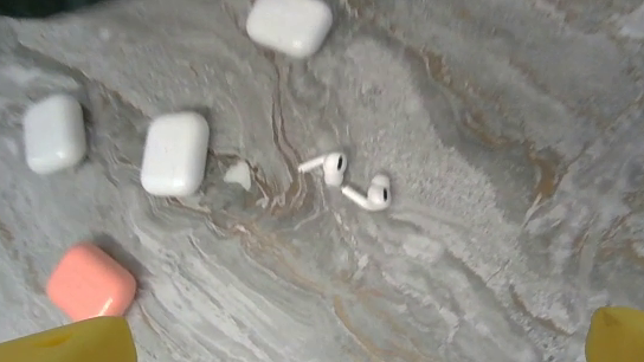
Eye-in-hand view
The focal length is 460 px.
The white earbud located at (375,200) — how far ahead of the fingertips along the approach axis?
The white earbud located at (375,200): 17.2 centimetres.
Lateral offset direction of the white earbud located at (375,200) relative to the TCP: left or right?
Right, I think.
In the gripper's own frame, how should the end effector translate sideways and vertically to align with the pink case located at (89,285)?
Go 17.4 centimetres left and 13.2 centimetres down.
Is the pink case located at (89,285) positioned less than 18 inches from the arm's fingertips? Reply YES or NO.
YES
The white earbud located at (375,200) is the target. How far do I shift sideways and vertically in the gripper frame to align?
You'd move 1.0 centimetres right and 7.3 centimetres down.
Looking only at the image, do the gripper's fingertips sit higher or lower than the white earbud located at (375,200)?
The gripper's fingertips are lower in the image.
